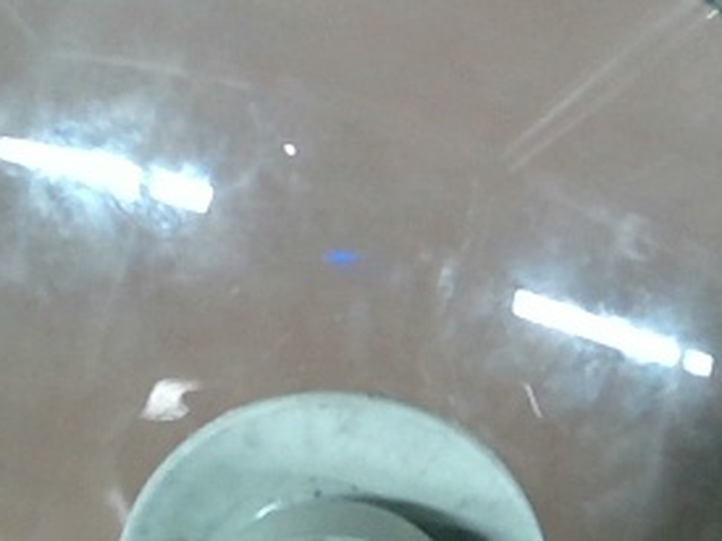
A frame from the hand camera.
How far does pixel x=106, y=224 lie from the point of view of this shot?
22.2 cm
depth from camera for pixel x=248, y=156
20.9 cm
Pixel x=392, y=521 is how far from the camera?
15.6 cm
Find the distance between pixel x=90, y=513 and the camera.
22.9 cm
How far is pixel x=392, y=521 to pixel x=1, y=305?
11.2 cm
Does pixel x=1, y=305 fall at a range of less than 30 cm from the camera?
yes
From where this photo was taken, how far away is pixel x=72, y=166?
21.4 cm
